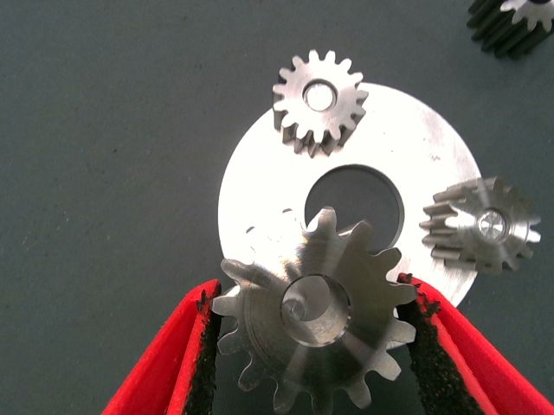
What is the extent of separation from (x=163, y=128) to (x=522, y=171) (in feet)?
0.646

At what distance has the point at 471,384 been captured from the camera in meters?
0.062

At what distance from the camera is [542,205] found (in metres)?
0.179

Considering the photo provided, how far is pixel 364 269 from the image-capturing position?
0.077m

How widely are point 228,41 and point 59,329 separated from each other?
176 millimetres

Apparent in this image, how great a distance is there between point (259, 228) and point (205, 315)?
24 mm

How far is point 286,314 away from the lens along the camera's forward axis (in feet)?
0.275

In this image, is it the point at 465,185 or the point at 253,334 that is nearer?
the point at 253,334

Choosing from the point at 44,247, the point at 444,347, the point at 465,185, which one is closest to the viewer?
the point at 444,347

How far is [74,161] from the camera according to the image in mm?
175

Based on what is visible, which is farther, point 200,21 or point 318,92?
point 200,21

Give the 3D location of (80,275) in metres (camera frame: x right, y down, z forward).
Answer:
(-0.104, 0.037, 0.170)

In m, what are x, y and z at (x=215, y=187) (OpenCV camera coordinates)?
(-0.035, -0.008, 0.175)

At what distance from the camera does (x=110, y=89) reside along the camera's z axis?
18.0cm

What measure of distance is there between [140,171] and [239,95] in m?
0.067

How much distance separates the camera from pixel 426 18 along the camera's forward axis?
18.9 cm

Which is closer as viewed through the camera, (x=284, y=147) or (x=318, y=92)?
(x=318, y=92)

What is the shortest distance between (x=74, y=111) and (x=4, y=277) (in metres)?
0.093

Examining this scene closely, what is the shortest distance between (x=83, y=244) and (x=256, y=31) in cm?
14.8

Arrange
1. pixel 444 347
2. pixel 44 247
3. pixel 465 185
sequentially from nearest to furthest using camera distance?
pixel 444 347 < pixel 465 185 < pixel 44 247

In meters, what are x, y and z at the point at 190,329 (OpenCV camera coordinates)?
(-0.021, 0.029, 0.075)

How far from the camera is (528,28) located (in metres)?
0.169

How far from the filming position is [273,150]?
172mm
